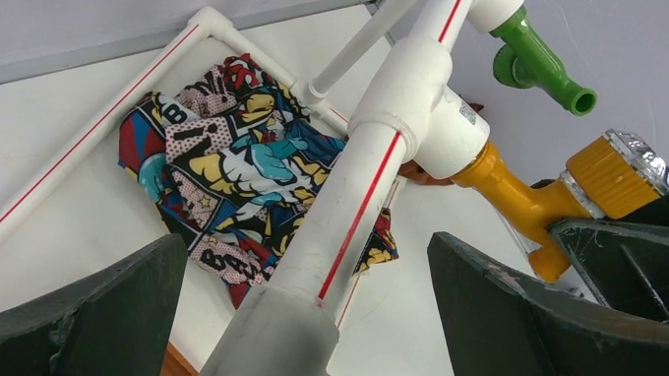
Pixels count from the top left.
the green faucet located at [526, 63] lateral offset from the jaws: right: 6.4 inches
lateral correction for the orange-yellow faucet located at [613, 179]: right
forward reach from fingertips to the green faucet located at [526, 63]: 7.4 inches
remaining stroke from fingertips to the orange-yellow faucet located at [613, 179]: 2.0 inches
